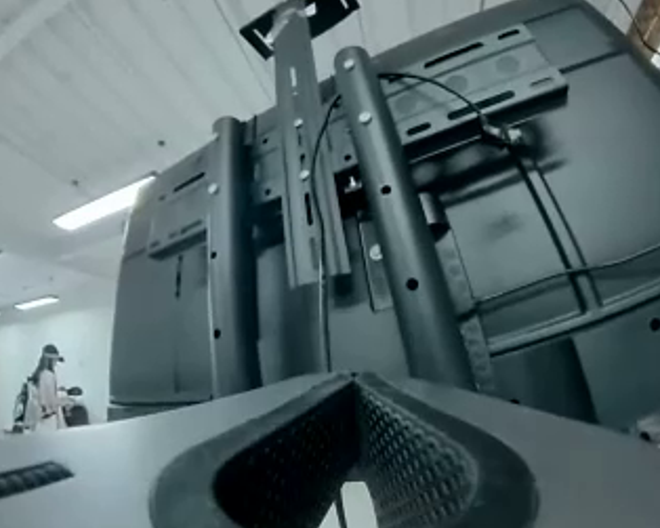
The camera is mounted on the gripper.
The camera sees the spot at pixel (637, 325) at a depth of 22 cm.
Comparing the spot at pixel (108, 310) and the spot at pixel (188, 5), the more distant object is the spot at pixel (108, 310).
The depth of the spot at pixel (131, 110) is 181 cm.
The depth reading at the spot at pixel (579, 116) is 31 cm.
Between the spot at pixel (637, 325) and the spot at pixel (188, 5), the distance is 201 cm.
